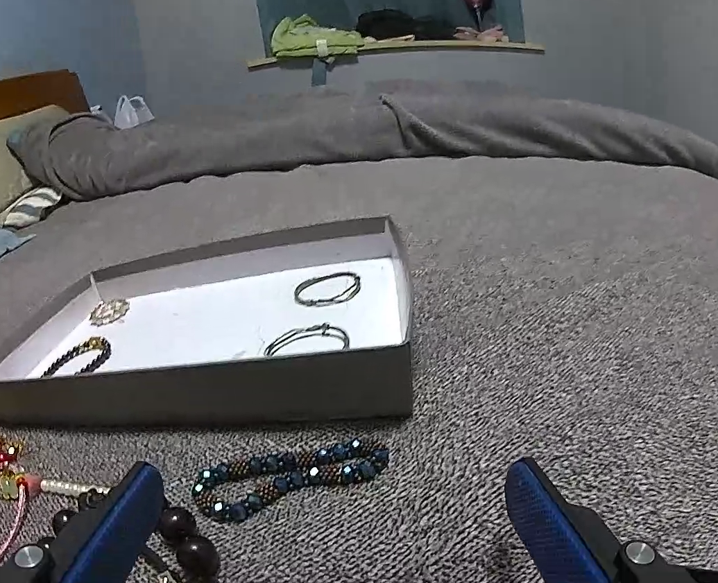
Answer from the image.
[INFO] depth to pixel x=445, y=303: 10.4 inches
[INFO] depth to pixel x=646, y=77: 73.6 inches
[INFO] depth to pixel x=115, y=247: 21.0 inches
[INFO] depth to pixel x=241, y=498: 5.8 inches
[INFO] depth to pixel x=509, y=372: 7.8 inches
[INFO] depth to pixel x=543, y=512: 3.3 inches
